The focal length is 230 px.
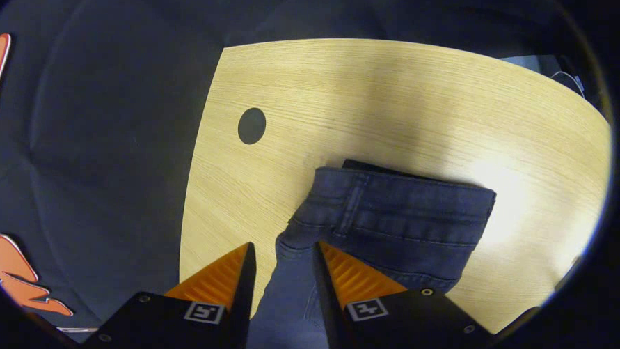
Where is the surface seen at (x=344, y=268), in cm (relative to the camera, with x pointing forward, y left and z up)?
(11.5, -2.1, -6.0)

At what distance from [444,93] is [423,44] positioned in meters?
0.071

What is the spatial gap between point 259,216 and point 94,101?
0.322 metres

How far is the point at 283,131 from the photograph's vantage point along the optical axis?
27.7 centimetres

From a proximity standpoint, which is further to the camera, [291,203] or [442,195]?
[291,203]

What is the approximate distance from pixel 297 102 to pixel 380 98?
0.346ft

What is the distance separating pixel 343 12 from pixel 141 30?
304 mm

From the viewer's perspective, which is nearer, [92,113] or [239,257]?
[239,257]

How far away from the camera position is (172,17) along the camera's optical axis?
229 mm

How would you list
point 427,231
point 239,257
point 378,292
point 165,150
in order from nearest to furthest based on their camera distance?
point 378,292
point 239,257
point 427,231
point 165,150

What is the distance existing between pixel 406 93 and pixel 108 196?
0.468m

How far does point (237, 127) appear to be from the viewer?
319mm

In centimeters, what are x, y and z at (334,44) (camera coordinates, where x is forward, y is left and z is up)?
(24.1, -3.8, 18.5)

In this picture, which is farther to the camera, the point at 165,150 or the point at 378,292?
the point at 165,150

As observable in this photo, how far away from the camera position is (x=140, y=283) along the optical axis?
1.141ft

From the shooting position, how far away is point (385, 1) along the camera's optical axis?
0.149m

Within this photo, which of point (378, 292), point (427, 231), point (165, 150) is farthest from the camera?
point (165, 150)

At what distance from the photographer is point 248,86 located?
0.312 meters

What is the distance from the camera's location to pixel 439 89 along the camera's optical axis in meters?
0.184

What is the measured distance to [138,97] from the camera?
0.852 ft

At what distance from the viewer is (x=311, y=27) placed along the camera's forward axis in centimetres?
23.4

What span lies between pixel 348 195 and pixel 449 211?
0.090 metres

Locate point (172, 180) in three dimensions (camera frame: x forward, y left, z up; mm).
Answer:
(366, 257, -19)
